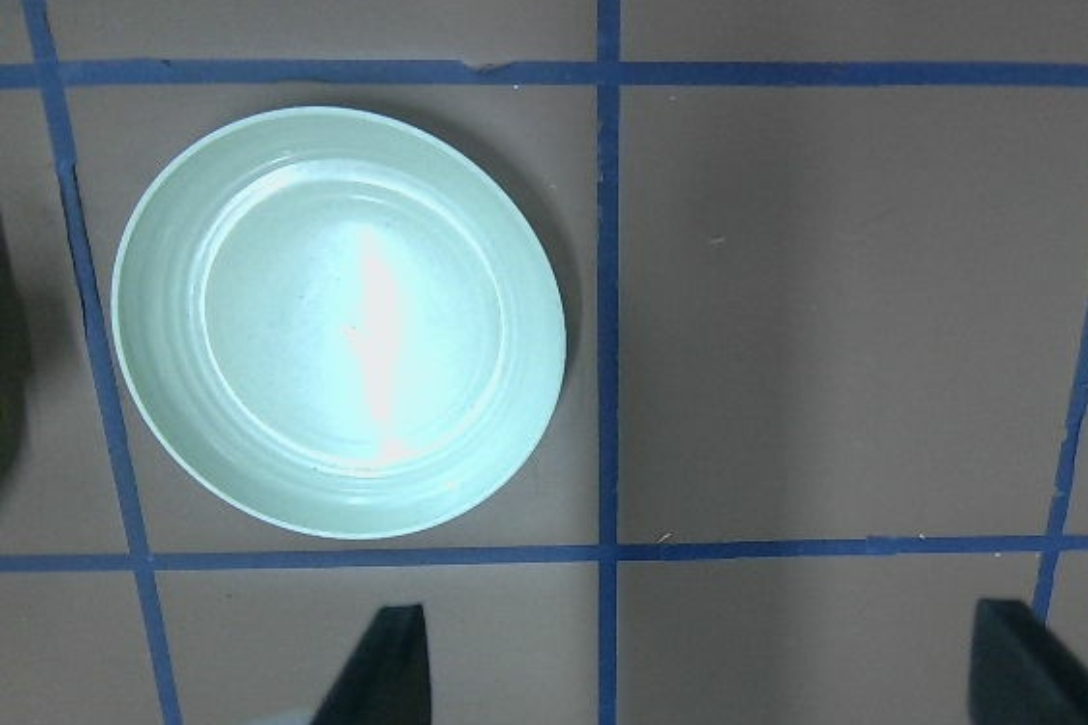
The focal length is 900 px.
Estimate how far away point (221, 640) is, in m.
0.482
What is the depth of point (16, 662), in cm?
48.1
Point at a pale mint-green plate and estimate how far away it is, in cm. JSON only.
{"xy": [341, 341], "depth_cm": 42.2}
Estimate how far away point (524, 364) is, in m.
0.421
